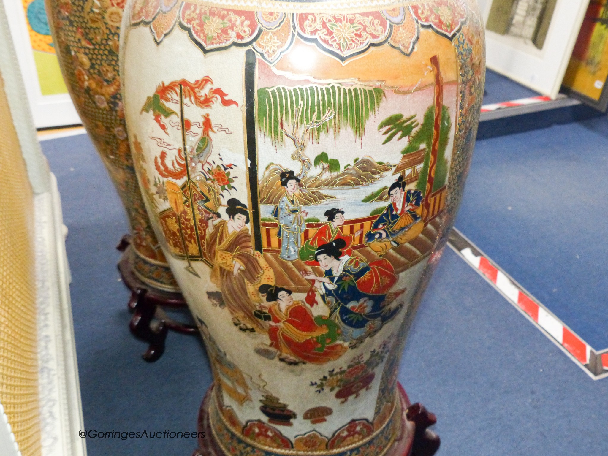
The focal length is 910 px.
Is the point at (x=267, y=345) further away from the camera than the carved wooden stand foot at (x=149, y=307)? (Y/N)
N
What's the camera's distance to the point at (x=531, y=180)? Give it in cm.
About 228.2 cm
I need to know: is the point at (x=324, y=71) over 60 cm from the camera? (Y/N)
Y
the depth at the point at (x=330, y=267)? Give it in cm.
About 97.8 cm
